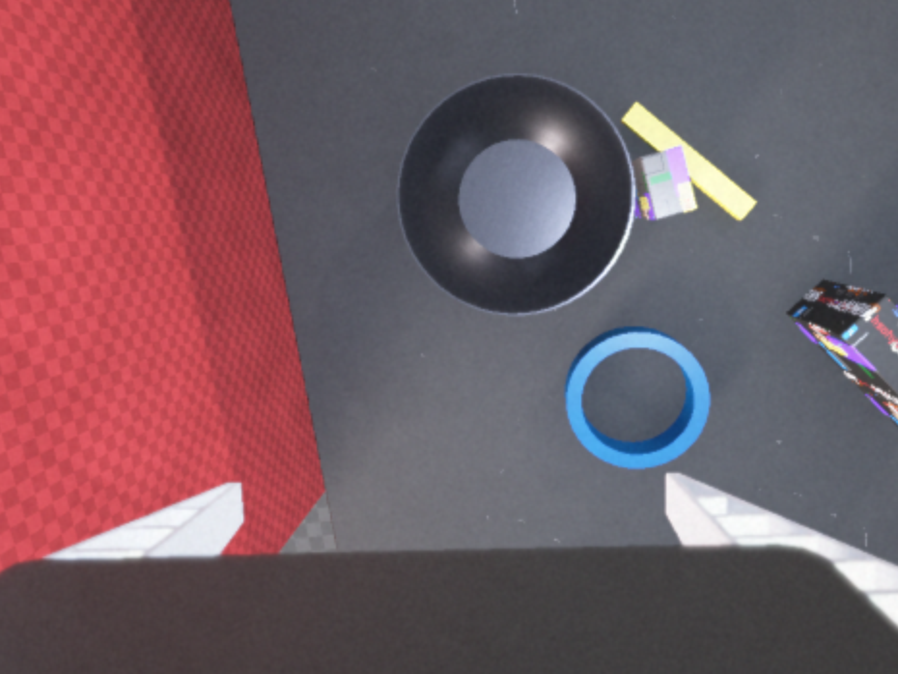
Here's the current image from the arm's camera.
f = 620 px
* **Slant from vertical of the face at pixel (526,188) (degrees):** 90°
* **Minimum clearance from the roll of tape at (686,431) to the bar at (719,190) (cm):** 9.1 cm
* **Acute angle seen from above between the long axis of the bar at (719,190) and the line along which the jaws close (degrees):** 40°
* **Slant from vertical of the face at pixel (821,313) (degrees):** 0°
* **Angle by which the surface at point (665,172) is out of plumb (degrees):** 90°
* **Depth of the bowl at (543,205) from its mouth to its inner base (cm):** 4.8 cm
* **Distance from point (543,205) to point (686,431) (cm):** 18.2 cm
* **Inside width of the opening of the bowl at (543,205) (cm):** 14.1 cm
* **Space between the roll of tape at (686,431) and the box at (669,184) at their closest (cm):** 7.5 cm
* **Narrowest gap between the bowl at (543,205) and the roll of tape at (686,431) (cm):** 4.6 cm
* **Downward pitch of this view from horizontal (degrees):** 76°
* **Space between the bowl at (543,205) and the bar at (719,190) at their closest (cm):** 3.1 cm
